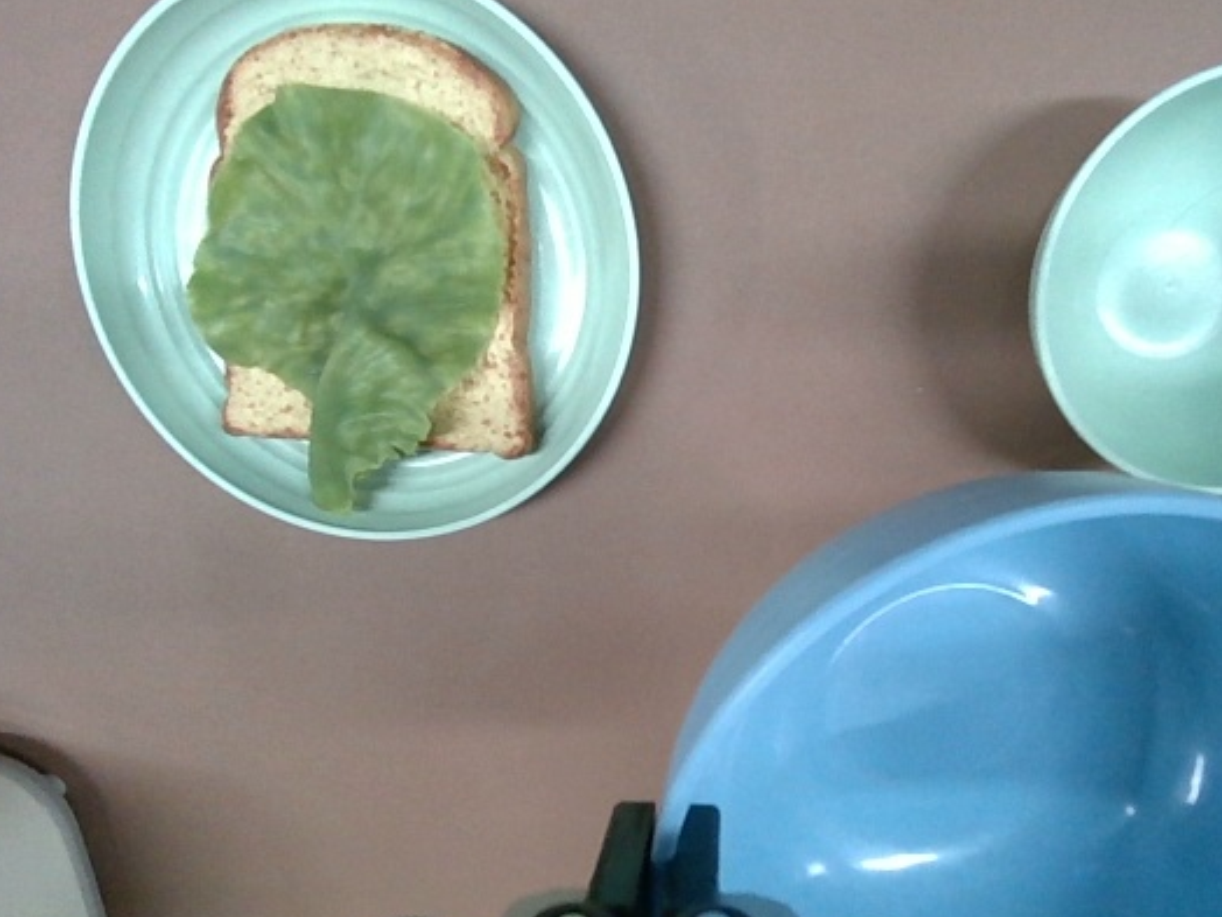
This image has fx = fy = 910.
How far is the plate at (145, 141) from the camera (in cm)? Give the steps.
True size ≈ 19.9 cm
Opposite edges: (75, 257), (637, 257)
Size in the image = 637 − 75 = 562 px
Depth = focal length × true size ÷ size in the image = 910 × 19.9 ÷ 562 = 32.2 cm
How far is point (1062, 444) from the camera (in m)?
0.36
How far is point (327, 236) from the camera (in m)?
0.31
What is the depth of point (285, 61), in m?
0.30
